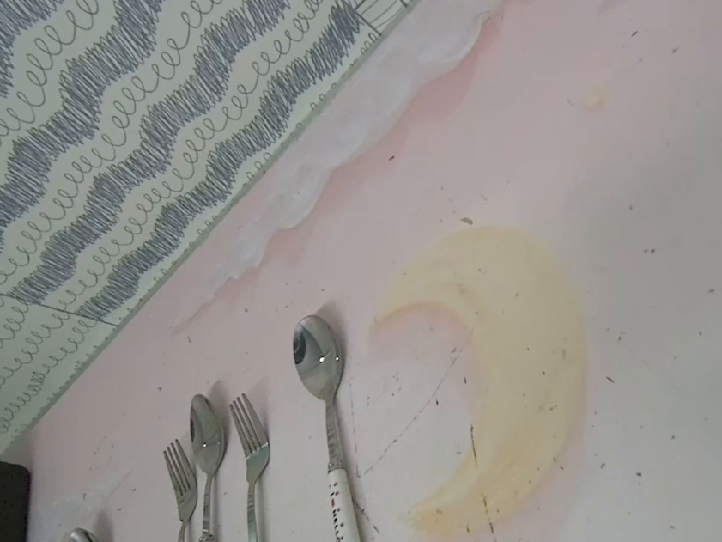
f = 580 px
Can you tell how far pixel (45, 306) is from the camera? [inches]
Looks like 25.6 inches.

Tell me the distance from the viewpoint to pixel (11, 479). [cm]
Maybe 66.7 centimetres.

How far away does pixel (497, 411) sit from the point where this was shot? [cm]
Roughly 26.5 centimetres.

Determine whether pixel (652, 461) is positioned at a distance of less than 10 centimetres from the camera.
no

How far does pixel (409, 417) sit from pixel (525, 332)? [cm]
The distance is about 8.1 centimetres.

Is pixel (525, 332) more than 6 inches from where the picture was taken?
yes

